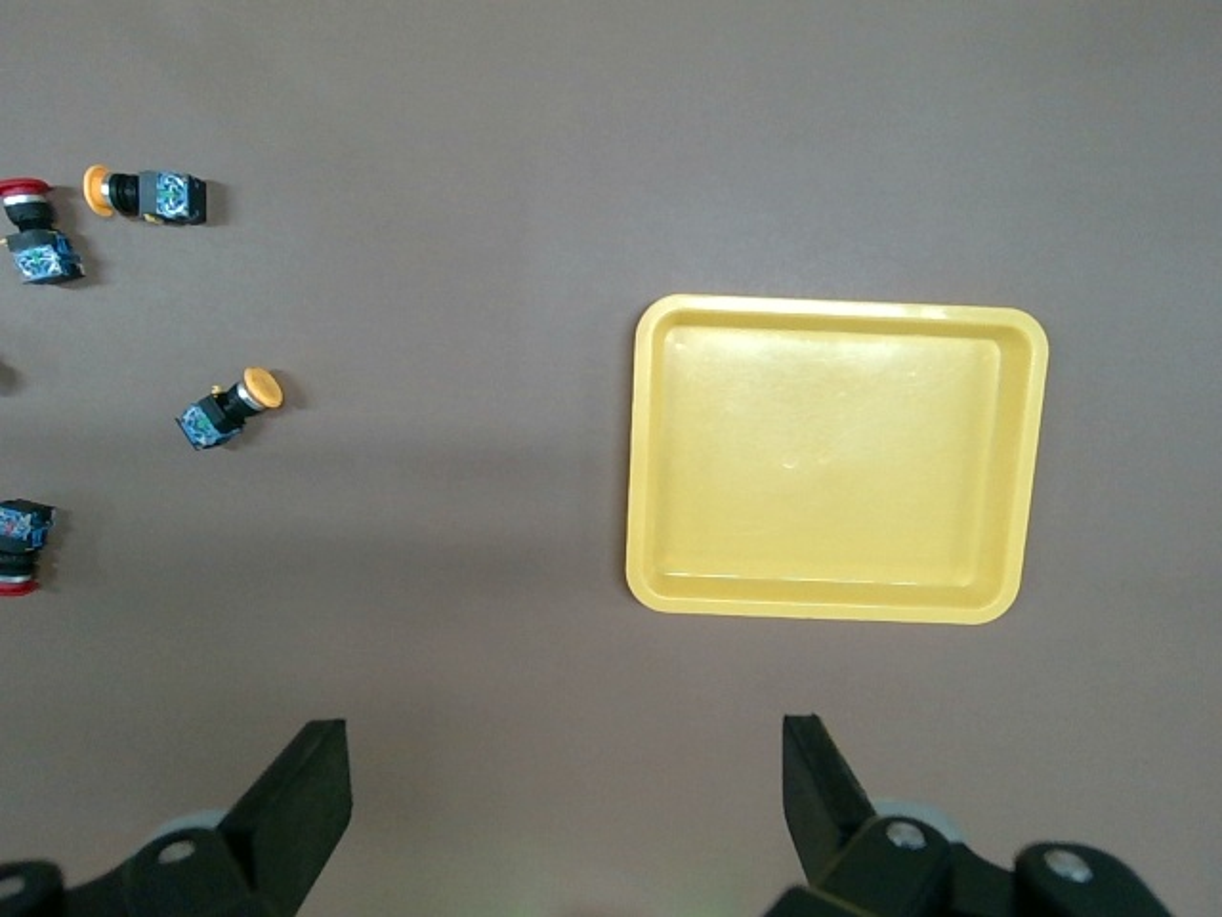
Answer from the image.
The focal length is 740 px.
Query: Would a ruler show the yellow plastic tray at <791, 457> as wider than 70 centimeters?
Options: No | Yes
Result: No
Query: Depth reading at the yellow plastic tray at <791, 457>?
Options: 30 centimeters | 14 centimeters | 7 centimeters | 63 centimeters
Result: 63 centimeters
